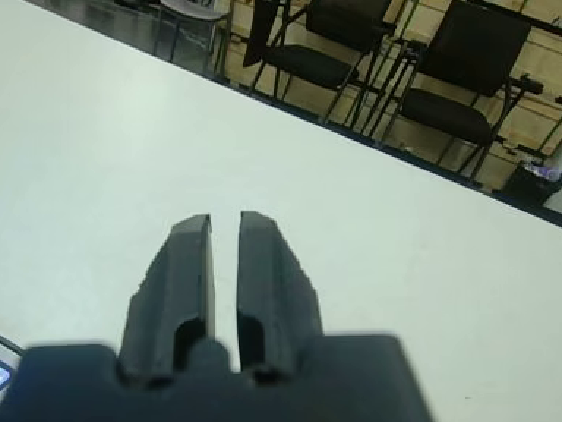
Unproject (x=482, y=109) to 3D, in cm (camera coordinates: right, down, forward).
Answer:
(104.2, -52.7, 247.7)

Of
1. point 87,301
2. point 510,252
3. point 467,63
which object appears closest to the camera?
point 87,301

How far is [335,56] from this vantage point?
252.8 centimetres

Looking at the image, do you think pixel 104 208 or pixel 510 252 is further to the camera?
pixel 510 252

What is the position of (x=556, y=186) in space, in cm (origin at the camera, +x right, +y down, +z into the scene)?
(139.0, -11.6, 241.9)

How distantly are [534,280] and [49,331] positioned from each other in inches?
17.86

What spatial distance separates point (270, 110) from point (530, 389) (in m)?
0.463

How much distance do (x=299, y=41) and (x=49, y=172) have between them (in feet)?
7.949

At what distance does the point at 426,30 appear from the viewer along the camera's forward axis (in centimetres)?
252.8

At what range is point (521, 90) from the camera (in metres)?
2.341

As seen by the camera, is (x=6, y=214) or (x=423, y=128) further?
(x=423, y=128)

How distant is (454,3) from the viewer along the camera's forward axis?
7.523 feet

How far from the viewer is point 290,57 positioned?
2.291 m

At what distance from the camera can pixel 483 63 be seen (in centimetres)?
230.2

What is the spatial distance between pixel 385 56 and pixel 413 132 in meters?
0.448

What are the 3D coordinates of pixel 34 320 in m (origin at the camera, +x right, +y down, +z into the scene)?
(-0.145, 0.064, 0.237)

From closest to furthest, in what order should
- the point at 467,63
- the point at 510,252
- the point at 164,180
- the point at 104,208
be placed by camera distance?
the point at 104,208 < the point at 164,180 < the point at 510,252 < the point at 467,63

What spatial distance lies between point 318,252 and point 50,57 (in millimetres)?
461

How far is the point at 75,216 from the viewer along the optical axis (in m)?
0.324

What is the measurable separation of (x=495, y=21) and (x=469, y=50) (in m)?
0.157

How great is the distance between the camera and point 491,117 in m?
2.477

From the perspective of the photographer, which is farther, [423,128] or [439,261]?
[423,128]

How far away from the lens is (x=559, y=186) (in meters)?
2.424
